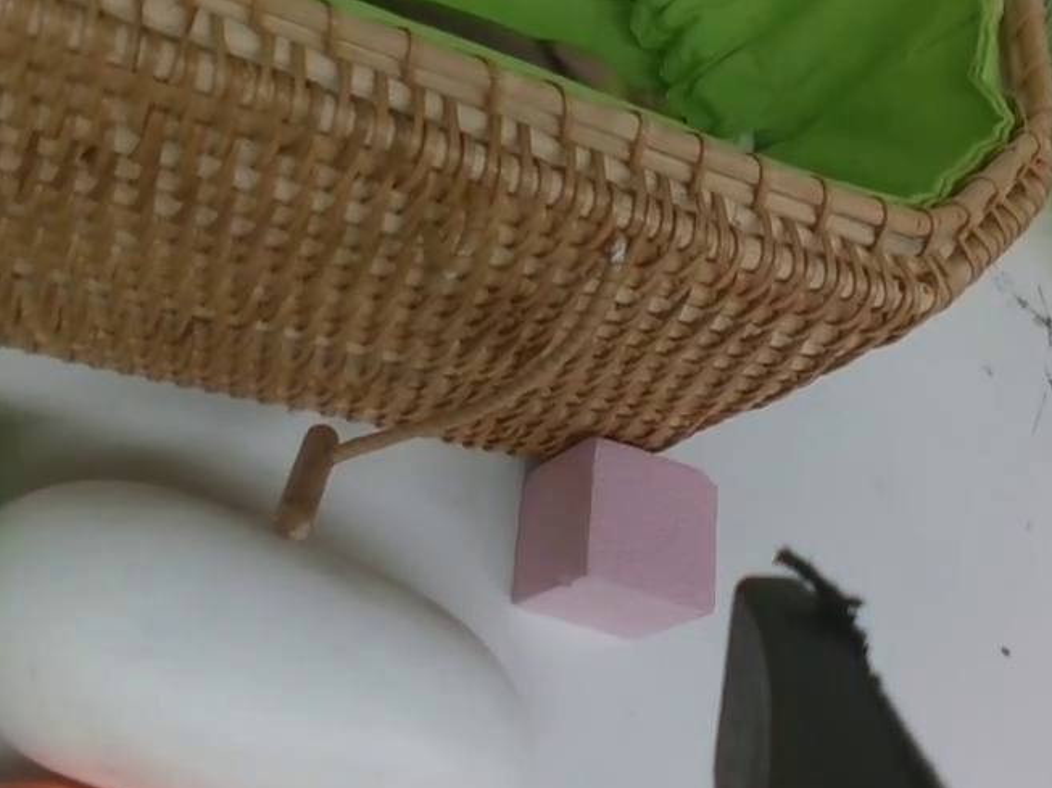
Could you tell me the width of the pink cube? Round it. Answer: 2 inches.
